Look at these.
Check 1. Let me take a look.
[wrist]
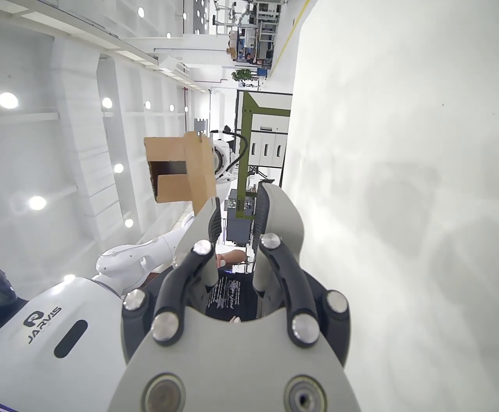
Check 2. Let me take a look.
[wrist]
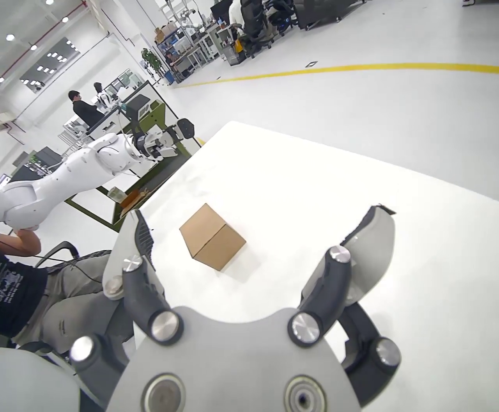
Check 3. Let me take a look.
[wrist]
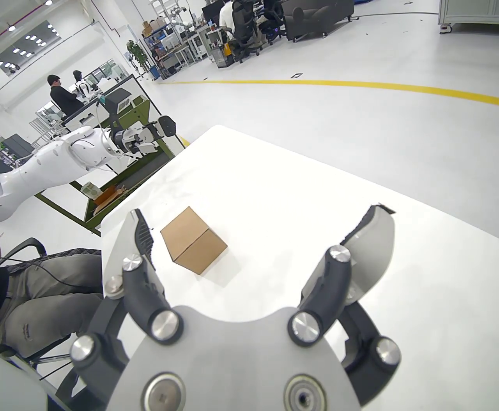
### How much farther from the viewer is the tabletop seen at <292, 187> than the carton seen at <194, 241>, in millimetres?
79 mm

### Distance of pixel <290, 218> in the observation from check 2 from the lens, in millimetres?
357 mm

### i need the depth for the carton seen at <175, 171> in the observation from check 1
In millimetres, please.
264 mm

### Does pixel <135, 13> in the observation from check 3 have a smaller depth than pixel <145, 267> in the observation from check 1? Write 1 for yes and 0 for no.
0

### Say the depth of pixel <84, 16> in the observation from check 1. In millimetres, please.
3222 mm

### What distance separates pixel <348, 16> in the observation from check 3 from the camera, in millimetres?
2615 mm

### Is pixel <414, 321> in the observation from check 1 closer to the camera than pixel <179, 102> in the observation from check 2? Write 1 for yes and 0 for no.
1

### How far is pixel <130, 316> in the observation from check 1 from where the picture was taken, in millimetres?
65 mm

